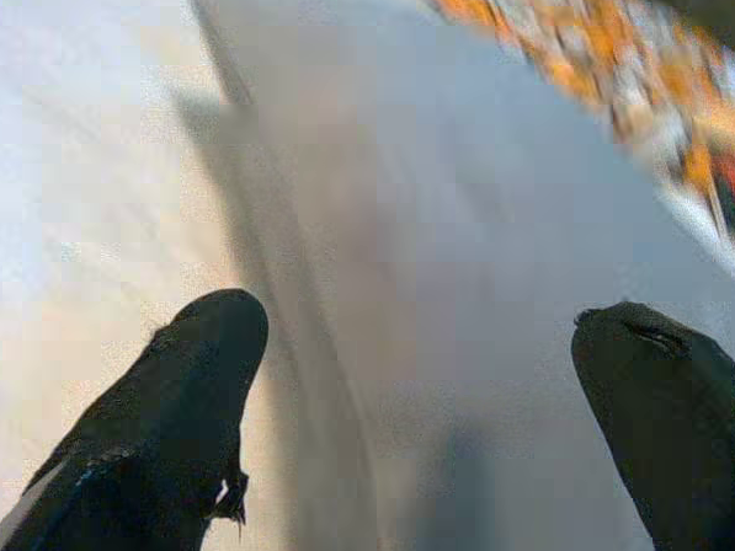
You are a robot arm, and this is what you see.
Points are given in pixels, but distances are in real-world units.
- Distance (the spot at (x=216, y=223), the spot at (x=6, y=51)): 20.3 centimetres
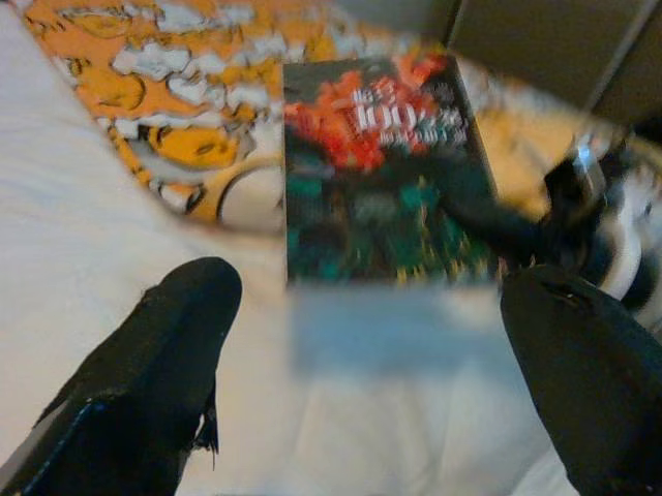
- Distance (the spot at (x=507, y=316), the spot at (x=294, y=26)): 101.7 centimetres
